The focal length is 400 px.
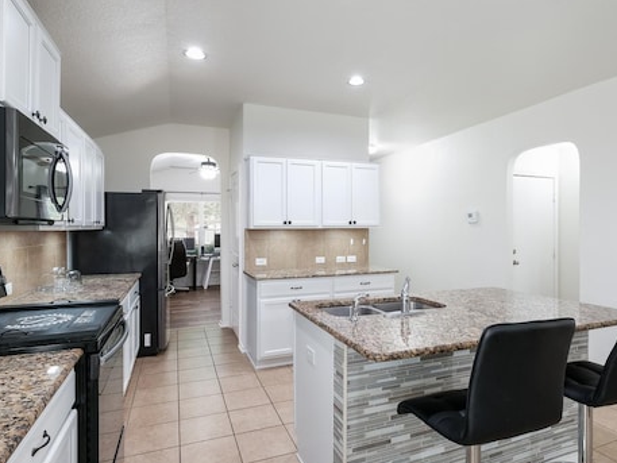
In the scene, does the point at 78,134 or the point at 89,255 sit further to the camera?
the point at 89,255

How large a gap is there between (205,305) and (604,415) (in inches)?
225

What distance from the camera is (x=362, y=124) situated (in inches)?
187

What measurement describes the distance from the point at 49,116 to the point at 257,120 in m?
2.42

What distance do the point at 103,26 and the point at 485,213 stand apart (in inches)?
161

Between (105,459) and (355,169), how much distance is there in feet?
11.5

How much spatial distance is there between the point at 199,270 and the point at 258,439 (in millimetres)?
6682

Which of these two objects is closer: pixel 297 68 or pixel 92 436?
pixel 92 436

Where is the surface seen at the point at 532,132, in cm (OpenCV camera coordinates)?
(234, -103, 403)

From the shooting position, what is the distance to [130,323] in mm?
3493

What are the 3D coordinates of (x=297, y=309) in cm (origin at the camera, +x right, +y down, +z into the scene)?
(-5, 43, 219)

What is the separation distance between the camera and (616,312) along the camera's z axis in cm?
202

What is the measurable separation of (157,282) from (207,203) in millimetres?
5137

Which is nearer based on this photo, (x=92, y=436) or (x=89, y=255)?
(x=92, y=436)

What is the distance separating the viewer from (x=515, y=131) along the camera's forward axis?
4.23 metres

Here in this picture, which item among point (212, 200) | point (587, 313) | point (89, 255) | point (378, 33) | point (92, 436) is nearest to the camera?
point (92, 436)

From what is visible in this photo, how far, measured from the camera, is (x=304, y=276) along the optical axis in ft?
12.9

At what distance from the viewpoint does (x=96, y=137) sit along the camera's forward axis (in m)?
4.81

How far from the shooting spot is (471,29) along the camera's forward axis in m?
2.54

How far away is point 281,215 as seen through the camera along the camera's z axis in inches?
166

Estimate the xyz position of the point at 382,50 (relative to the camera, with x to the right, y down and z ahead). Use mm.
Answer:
(554, -1336, 2911)

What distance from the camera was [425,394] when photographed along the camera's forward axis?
1846 mm

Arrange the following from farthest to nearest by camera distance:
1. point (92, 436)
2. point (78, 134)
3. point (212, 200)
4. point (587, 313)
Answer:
1. point (212, 200)
2. point (78, 134)
3. point (587, 313)
4. point (92, 436)
